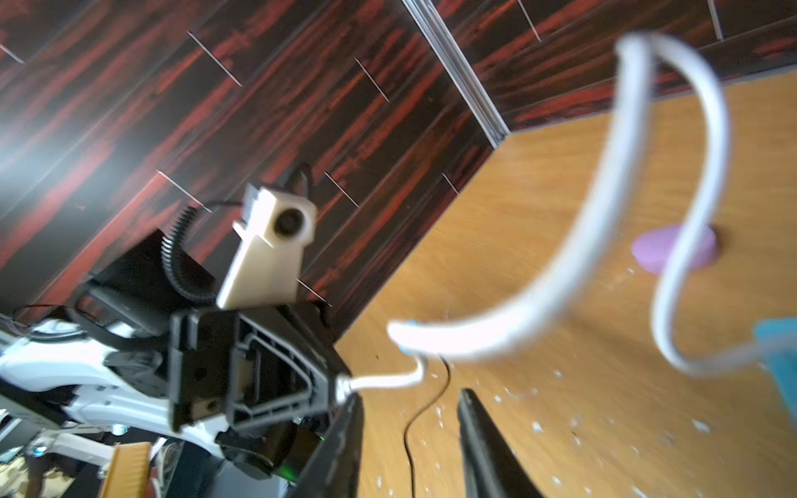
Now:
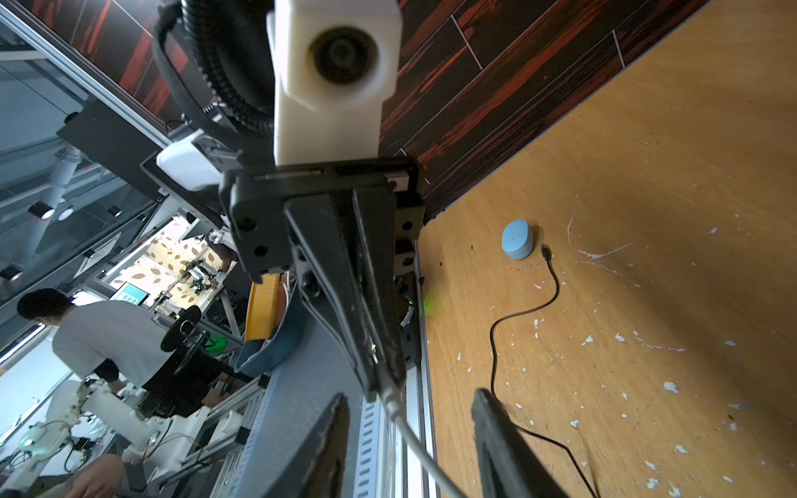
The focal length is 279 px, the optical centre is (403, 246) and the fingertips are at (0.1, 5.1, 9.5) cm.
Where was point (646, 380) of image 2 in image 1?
[522, 429]
